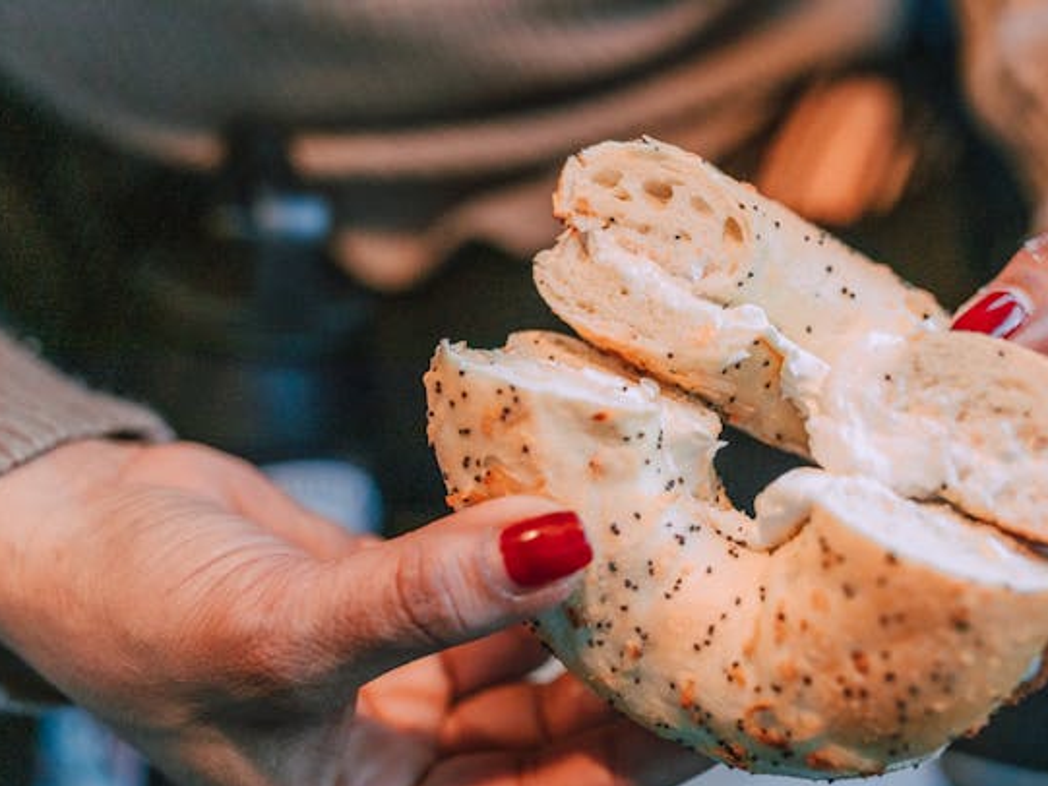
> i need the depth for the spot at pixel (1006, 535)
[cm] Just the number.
24.1
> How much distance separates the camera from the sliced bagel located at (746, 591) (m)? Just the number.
0.253
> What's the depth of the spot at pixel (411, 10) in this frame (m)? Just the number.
0.368
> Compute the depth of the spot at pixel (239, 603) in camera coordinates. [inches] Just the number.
9.8
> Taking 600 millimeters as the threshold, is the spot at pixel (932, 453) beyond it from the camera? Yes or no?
no
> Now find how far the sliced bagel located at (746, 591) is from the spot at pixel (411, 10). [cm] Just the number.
18.7
